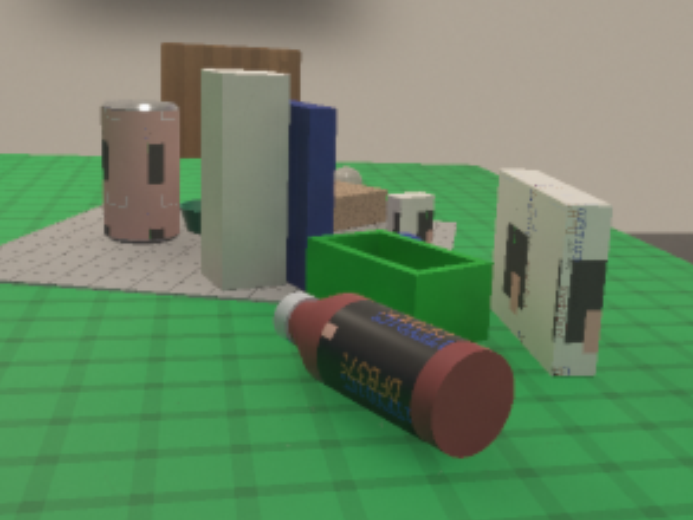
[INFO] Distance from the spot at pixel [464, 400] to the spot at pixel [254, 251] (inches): 11.9
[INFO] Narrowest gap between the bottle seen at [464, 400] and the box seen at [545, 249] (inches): 3.4
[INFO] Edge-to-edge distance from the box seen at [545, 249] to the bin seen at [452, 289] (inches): 0.9
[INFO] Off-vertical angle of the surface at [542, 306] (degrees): 0
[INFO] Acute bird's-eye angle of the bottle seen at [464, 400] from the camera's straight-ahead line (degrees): 35
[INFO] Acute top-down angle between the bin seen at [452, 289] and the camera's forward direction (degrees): 36
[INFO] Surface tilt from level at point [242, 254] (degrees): 90
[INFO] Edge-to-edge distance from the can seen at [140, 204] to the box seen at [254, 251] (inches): 4.5
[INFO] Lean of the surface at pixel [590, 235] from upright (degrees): 0
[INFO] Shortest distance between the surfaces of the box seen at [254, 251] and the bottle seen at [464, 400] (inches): 5.6
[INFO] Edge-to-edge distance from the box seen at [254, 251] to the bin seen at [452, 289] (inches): 2.3
